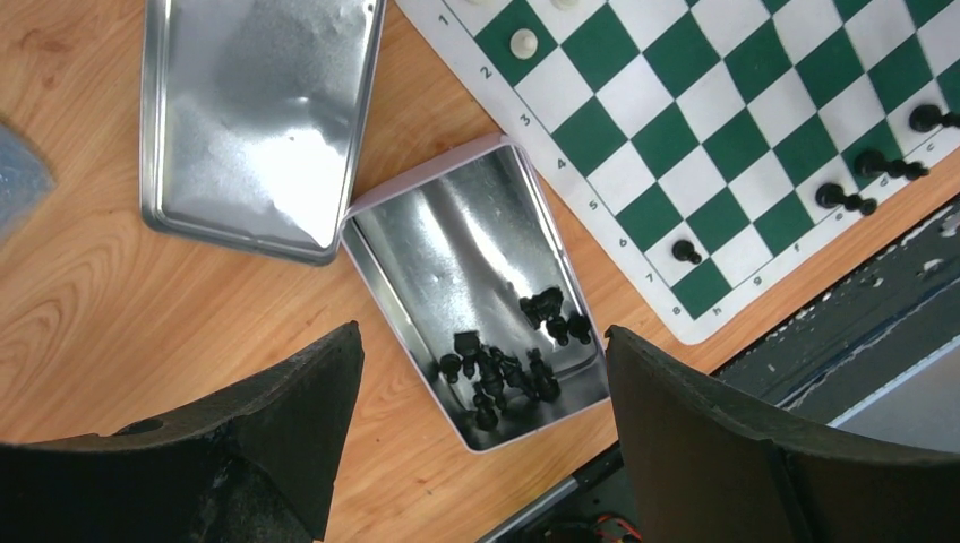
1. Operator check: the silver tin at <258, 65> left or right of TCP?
Left
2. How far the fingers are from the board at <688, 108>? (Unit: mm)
247mm
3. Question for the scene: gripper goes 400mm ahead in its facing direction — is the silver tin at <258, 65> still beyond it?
No
